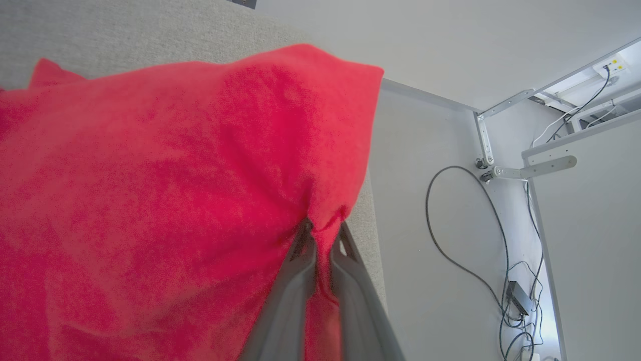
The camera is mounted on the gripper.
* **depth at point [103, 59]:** 0.188m.
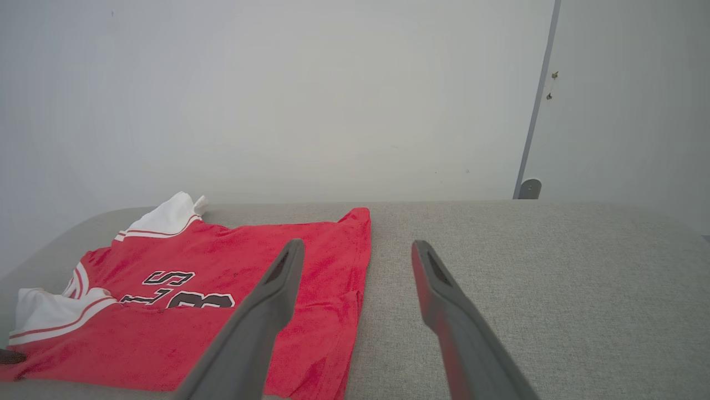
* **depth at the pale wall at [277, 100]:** 0.548m.
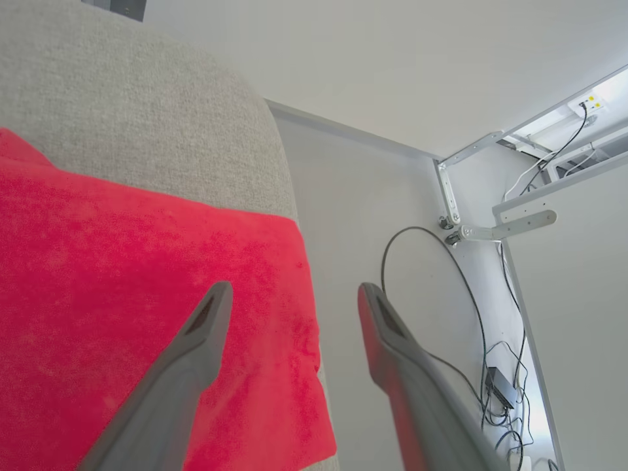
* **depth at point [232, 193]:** 0.253m.
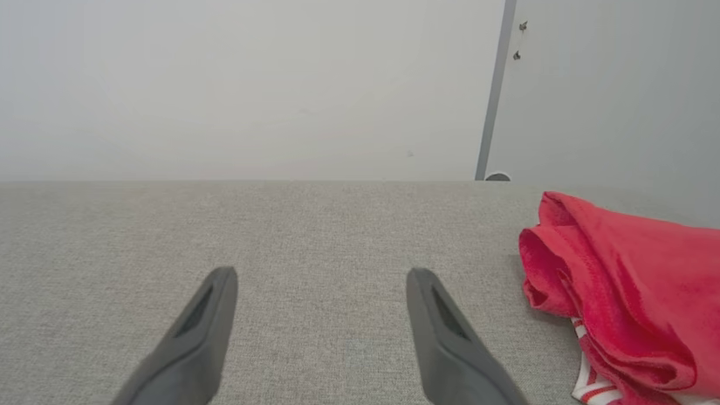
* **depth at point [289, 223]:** 0.353m.
